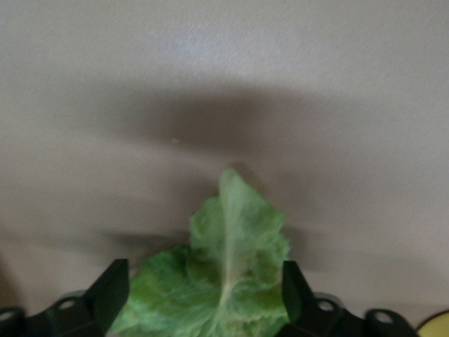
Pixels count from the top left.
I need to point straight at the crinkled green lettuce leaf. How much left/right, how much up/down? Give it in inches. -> right by 0.1 inches and down by 0.4 inches
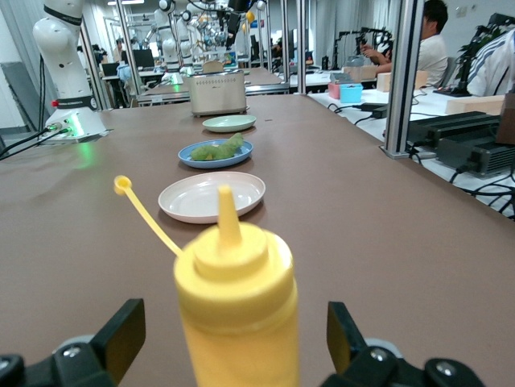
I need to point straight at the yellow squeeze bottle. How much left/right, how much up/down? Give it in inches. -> left by 0.0 inches and up by 0.9 inches
